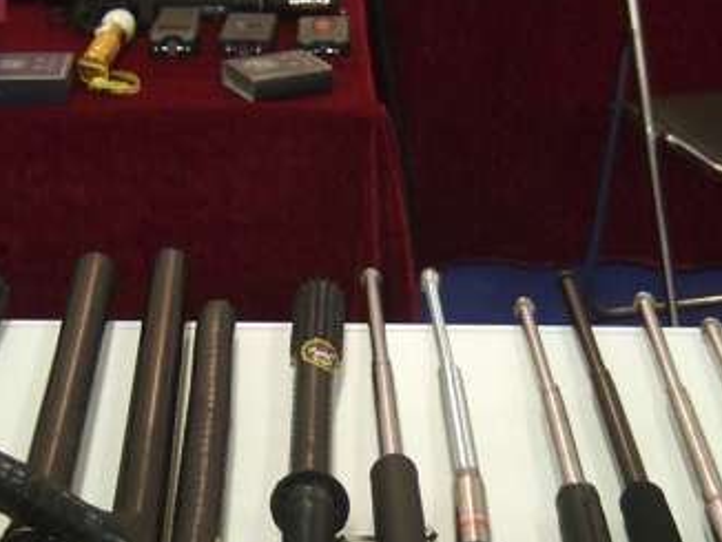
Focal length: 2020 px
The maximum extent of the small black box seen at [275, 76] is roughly 14.5 cm.
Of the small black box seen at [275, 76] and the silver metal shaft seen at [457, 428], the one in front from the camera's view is the silver metal shaft.
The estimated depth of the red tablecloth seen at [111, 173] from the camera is 262.8 cm.
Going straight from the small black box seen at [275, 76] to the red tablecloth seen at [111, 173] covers 24.8 cm.
